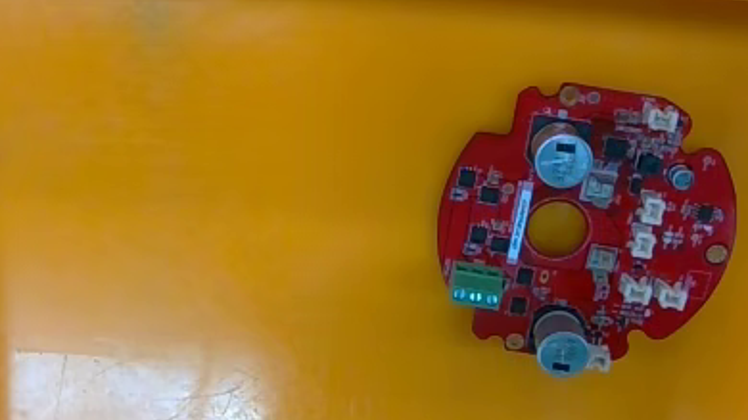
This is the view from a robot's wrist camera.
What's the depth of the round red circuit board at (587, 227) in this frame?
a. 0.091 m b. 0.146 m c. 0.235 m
c
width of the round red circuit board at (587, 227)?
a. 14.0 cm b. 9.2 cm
b
